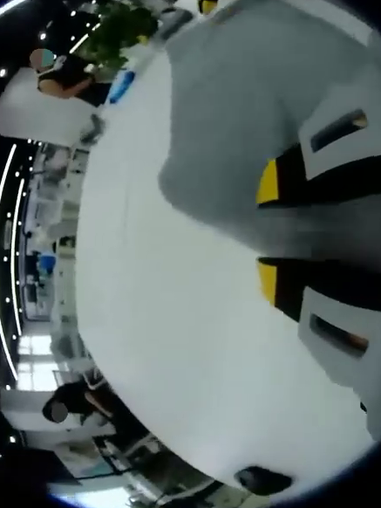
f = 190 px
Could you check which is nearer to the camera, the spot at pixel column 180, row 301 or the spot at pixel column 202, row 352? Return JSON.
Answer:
{"value": "spot at pixel column 202, row 352"}
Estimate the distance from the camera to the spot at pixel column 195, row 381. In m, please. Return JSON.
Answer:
{"value_m": 0.235}
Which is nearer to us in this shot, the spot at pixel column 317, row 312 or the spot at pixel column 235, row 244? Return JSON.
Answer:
{"value": "spot at pixel column 317, row 312"}
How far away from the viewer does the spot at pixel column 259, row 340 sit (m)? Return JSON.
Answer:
{"value_m": 0.171}
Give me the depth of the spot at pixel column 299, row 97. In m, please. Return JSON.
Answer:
{"value_m": 0.115}
